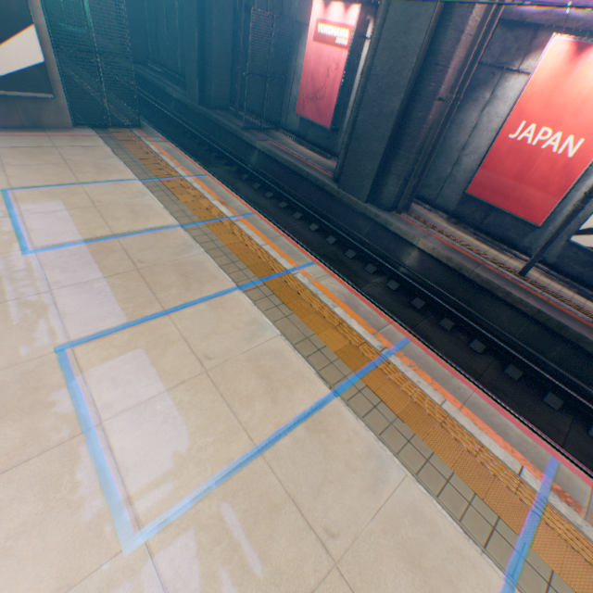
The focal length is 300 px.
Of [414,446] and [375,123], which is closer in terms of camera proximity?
[414,446]

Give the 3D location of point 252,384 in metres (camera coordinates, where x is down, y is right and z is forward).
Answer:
(1.43, -0.71, 4.79)

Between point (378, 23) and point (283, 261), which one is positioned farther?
point (378, 23)

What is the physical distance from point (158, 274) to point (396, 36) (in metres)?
9.85

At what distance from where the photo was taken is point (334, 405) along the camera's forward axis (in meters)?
4.80

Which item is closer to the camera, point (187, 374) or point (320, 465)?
point (320, 465)

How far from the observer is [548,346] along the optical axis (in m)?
8.36

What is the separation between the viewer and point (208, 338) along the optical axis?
5.30 m

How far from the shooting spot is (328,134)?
49.8 ft

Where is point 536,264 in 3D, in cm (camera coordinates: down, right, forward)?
(-110, 827, 1023)

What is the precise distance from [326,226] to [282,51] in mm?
10256

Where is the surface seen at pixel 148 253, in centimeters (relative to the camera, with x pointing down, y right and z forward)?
(-98, -337, 677)

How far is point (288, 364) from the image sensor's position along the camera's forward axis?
522 cm

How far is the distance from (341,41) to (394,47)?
464 cm

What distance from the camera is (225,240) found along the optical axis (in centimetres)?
782

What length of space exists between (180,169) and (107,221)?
436 centimetres

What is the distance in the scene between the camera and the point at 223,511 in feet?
11.4

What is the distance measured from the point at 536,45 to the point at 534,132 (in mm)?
2467

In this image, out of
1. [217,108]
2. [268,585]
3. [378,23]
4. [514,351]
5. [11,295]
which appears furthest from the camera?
[217,108]

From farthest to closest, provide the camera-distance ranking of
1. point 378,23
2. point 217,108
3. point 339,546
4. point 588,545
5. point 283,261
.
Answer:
point 217,108 → point 378,23 → point 283,261 → point 588,545 → point 339,546

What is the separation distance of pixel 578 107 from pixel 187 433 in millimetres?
12127

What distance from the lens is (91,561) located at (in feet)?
9.75

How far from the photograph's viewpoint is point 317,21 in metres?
13.0
